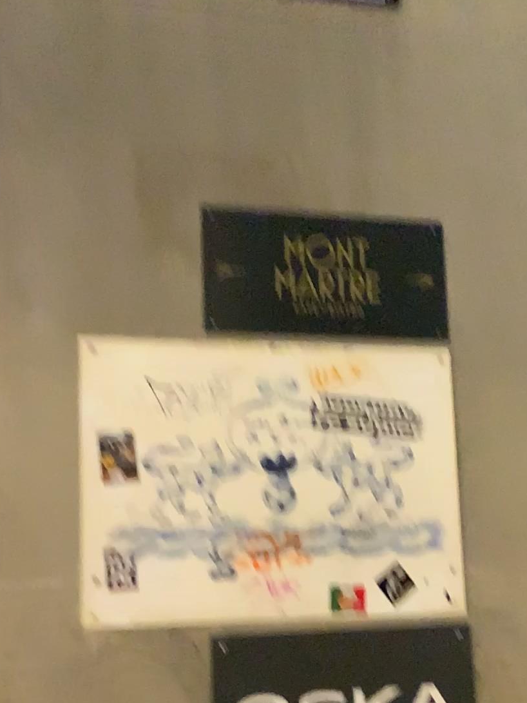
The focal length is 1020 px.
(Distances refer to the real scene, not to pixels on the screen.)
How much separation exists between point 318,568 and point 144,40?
1.17m

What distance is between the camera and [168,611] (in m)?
1.96

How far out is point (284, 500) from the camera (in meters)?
2.07

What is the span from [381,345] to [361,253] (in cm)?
21

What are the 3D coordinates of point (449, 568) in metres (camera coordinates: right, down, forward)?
(0.39, 0.46, 2.13)

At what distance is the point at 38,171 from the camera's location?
211cm

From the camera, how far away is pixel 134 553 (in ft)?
6.48

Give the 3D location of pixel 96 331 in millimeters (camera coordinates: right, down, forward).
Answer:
(-333, -39, 2063)

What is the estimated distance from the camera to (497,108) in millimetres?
2428

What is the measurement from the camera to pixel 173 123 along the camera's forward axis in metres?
2.21

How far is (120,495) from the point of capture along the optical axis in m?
1.99

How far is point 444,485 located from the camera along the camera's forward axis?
2170mm

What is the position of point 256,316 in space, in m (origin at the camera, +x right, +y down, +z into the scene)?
(-0.02, -0.07, 2.15)

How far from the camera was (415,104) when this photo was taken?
2.37 metres
